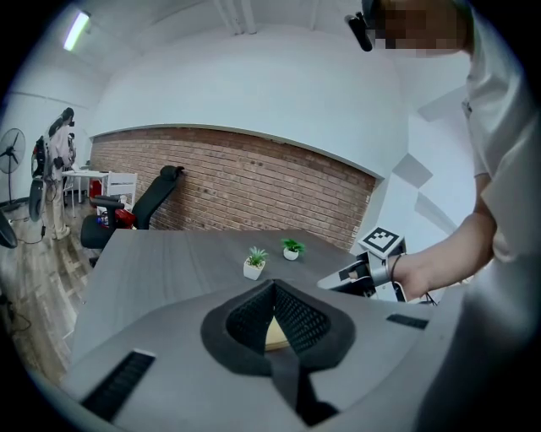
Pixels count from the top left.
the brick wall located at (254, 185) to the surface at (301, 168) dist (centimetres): 44
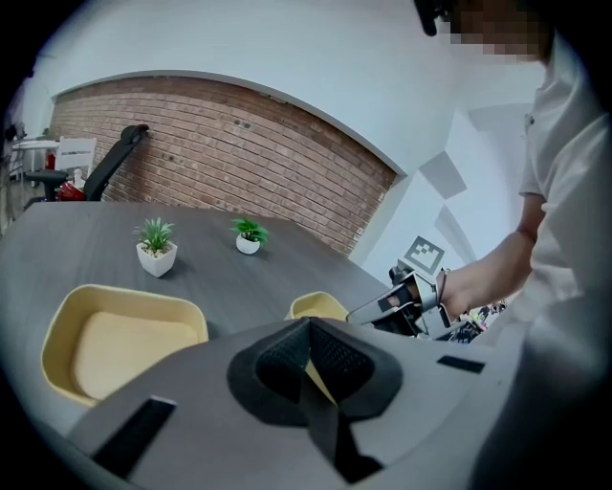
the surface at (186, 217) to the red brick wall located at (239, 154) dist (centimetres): 63
